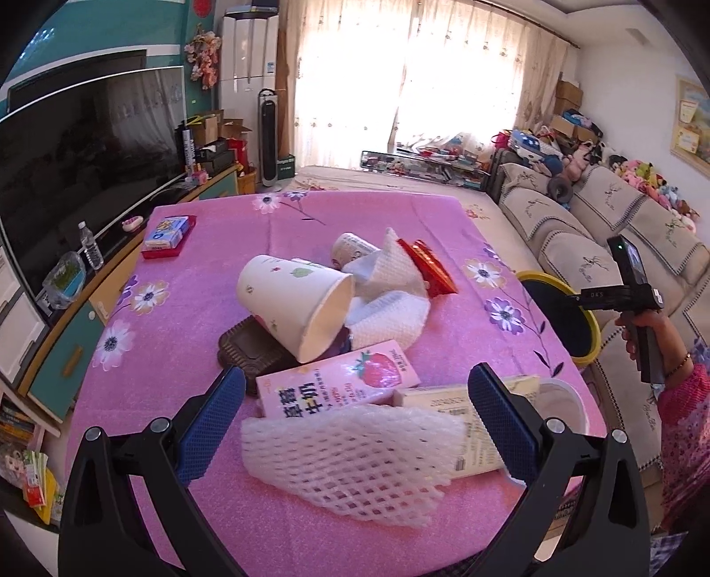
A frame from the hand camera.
Depth order question: does the pink strawberry milk carton seen at [337, 386] come after the surface at [275, 128] going away from the camera? Answer in JSON. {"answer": false}
How much larger is the depth of the surface at [522, 112] than that of the dark brown plastic tray seen at [249, 351]? (Unit: metres) Answer in JSON. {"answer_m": 1.761}
I want to know how far the tipped white paper cup seen at [293, 305] is from the camera. (Unit: metres) Answer in JSON. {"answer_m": 0.199}
Is there a shiny red wrapper in this image? Answer in JSON. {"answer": true}
